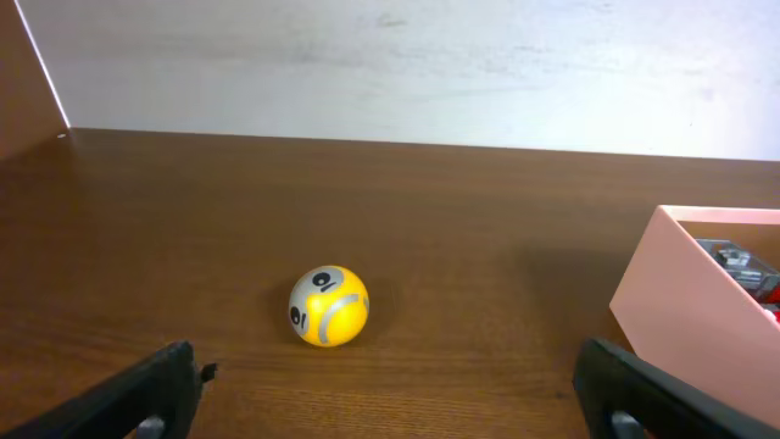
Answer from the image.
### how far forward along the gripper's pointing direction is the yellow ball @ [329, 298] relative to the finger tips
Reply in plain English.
The along-axis distance from the fingertips to the yellow ball @ [329, 298] works out to 0.147 m.

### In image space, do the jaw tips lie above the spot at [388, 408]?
Yes.

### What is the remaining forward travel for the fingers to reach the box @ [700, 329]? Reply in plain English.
Along the tool axis, the box @ [700, 329] sits beyond the tool tip by 0.114 m.

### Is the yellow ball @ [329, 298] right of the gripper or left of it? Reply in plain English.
Measured against the claw, the yellow ball @ [329, 298] lies left.

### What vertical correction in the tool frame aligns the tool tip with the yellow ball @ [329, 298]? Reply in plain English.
The TCP, moving up or down in gripper coordinates to center on the yellow ball @ [329, 298], needs to go 0.093 m down.

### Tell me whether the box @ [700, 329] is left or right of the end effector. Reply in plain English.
Relative to the end effector, the box @ [700, 329] falls on the right.

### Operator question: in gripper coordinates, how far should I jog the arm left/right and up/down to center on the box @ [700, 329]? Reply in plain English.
In gripper coordinates, pointing the fingers straight at the box @ [700, 329] calls for a shift of 0.187 m right and 0.092 m down.

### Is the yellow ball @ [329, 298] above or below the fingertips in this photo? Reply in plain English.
In the photo, the yellow ball @ [329, 298] is above the fingertips.

